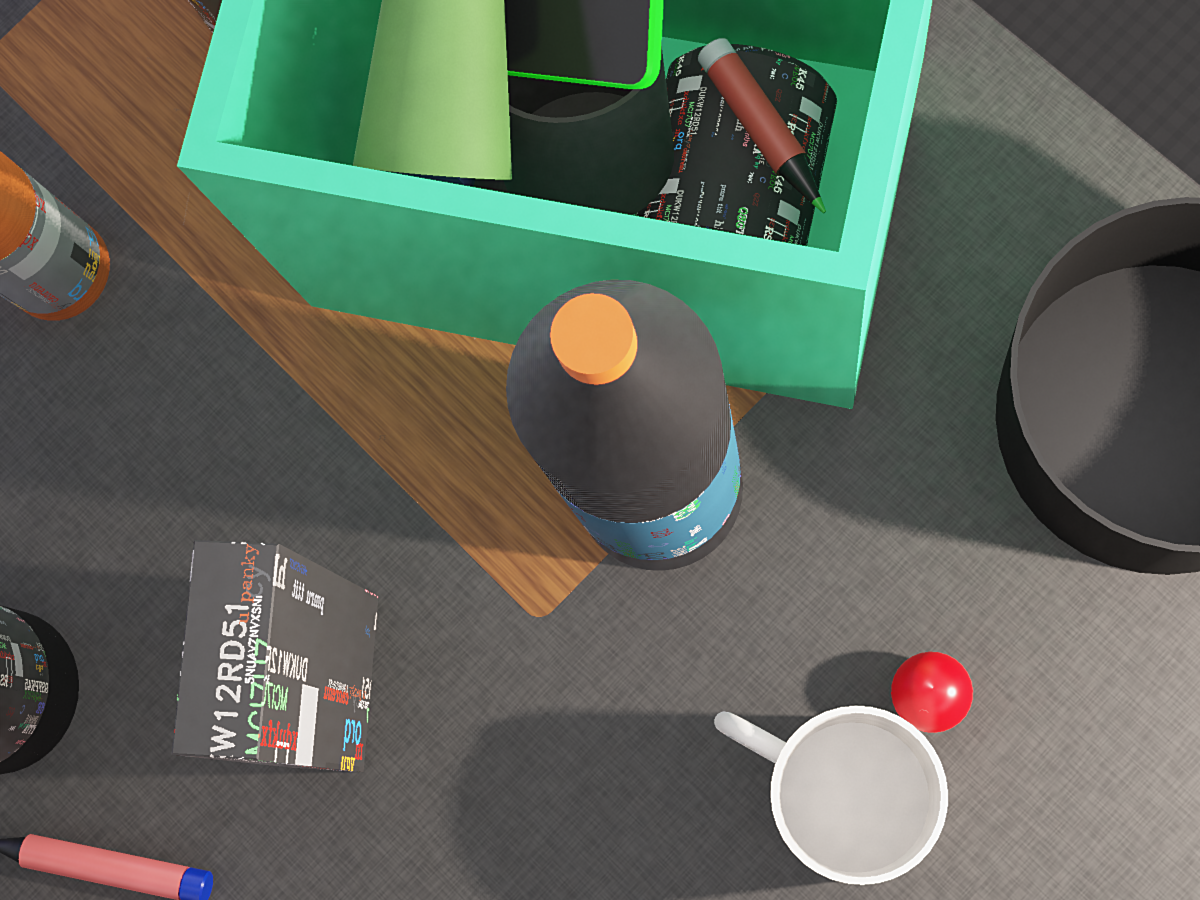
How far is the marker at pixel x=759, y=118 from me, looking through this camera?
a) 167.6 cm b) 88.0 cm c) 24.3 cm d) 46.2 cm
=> b
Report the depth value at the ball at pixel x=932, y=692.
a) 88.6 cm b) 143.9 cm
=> a
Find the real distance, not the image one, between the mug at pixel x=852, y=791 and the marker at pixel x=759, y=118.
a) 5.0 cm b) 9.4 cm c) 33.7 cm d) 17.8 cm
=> c
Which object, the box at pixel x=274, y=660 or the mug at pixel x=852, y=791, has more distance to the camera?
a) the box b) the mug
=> b
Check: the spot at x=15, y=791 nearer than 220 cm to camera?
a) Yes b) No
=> a
